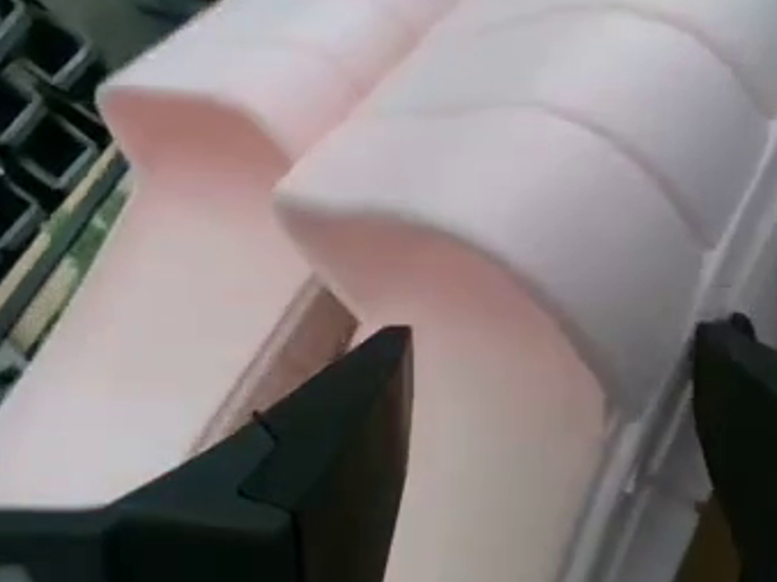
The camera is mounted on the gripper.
Move the jaws to point at the pink slide at <589, 155>: how far each way (m)? Answer: right: 0.007 / up: 0.025
Verify: TCP axis passes within 0.01m of the sole at <656, 385>. Answer: No.
Forward gap along the approach axis between gripper tips and the pink slide at <589, 155> (m)? Digits only. Answer: 0.020
In gripper-forward terms, how far away is the sole at <656, 385> from the tips (m)? Digits only. Answer: 0.006
